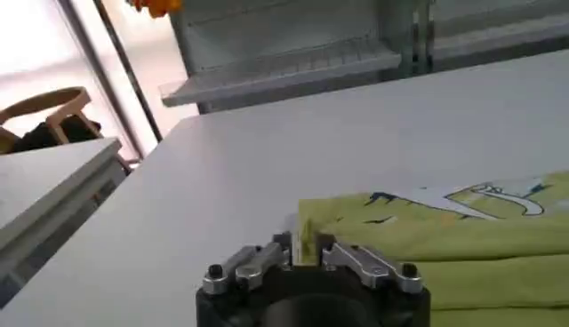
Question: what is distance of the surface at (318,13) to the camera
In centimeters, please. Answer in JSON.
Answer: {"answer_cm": 127.8}

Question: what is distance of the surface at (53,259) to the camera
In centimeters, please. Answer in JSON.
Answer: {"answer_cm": 33.0}

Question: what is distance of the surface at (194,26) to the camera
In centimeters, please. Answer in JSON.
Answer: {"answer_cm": 133.9}

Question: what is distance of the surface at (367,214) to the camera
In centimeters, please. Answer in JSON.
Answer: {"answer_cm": 27.4}

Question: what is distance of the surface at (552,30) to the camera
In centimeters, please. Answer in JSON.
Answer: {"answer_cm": 92.0}

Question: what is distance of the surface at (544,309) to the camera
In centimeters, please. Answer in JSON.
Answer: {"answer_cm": 18.0}

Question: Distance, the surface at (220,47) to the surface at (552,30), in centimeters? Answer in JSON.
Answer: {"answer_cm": 123.9}

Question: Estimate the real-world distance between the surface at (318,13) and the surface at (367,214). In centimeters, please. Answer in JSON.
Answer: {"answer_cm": 123.5}

